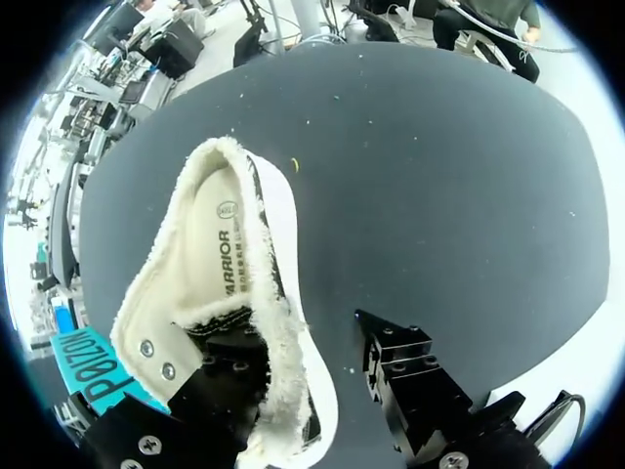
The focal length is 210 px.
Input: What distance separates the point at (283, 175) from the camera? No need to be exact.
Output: 14 cm
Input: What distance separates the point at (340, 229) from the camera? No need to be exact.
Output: 14 cm
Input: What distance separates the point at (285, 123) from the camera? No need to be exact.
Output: 15 cm
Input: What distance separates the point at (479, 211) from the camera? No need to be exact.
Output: 13 cm
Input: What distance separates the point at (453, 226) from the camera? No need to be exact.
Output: 13 cm
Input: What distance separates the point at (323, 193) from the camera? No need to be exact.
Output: 14 cm
